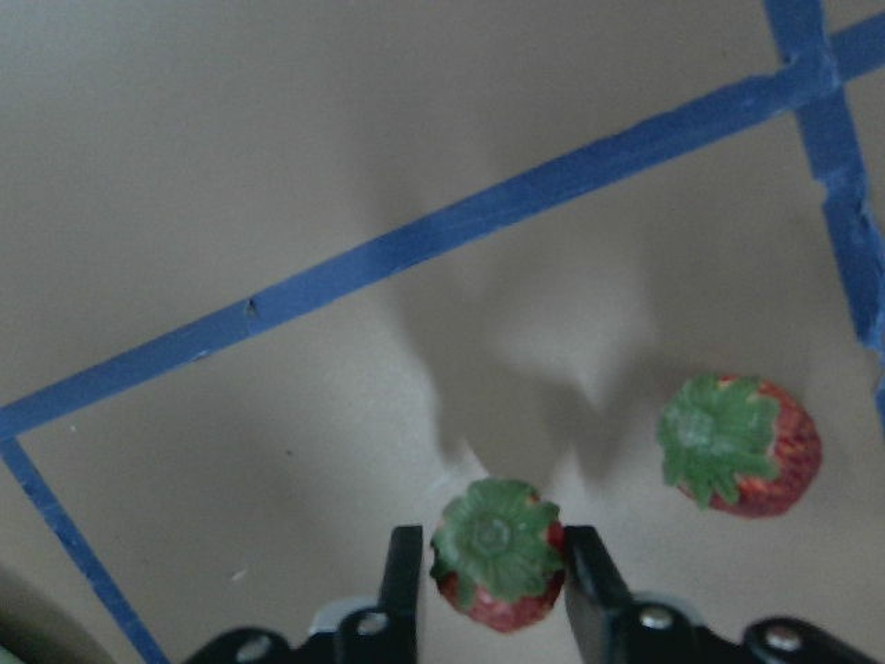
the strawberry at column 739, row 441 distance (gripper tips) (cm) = 7
